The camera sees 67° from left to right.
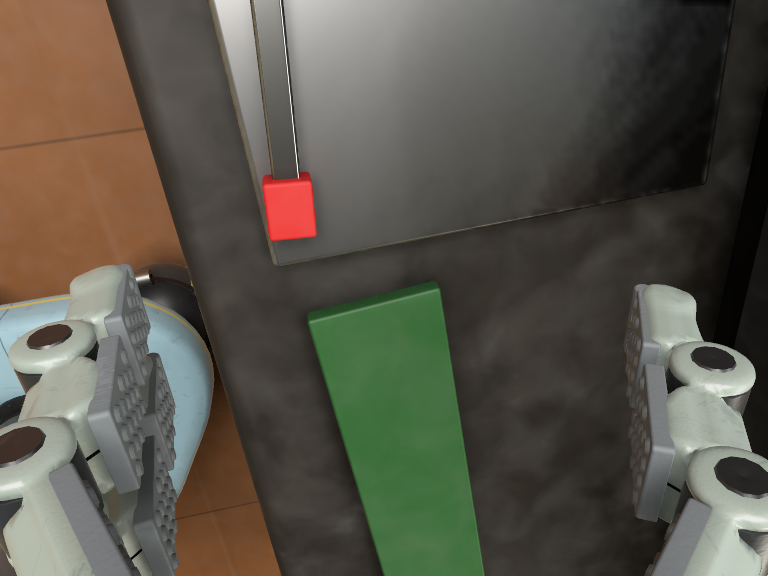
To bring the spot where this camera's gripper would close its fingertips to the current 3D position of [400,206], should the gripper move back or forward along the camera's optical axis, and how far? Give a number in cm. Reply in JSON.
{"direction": "forward", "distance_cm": 16.6}

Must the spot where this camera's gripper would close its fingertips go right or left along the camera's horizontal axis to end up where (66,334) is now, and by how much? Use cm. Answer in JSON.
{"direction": "left", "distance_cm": 6.1}

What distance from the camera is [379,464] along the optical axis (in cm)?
39.4

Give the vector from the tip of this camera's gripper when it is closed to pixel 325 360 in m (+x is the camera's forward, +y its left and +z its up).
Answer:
(0.200, 0.036, -0.034)

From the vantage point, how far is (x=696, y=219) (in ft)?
1.181

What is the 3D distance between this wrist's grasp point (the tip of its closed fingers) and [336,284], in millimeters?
193

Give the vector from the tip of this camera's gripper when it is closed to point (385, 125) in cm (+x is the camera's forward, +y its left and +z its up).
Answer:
(14.4, 0.1, 9.2)

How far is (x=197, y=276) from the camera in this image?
32.1cm

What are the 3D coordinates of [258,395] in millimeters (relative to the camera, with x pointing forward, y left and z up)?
(363, 79, -68)

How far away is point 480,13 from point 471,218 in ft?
0.341

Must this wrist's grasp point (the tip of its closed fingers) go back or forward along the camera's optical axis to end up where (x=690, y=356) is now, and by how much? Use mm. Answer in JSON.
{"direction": "back", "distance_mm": 33}

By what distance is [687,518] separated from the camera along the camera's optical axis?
0.271 feet

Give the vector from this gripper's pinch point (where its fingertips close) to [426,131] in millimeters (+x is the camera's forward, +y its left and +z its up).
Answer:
(149, -20, 90)

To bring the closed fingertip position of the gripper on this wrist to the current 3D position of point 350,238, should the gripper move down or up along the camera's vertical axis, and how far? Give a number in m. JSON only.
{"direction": "up", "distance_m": 0.037}

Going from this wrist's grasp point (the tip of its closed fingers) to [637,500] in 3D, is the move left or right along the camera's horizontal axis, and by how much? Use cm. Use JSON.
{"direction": "right", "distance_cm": 4.4}

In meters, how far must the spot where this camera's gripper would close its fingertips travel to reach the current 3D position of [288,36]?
0.177

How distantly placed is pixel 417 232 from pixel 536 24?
0.119 metres

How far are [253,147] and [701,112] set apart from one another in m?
0.244

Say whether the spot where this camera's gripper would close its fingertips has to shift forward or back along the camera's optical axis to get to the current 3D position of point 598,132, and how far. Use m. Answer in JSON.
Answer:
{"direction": "forward", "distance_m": 0.167}

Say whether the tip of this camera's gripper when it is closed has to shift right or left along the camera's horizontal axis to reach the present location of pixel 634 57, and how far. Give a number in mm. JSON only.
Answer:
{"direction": "right", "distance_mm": 128}
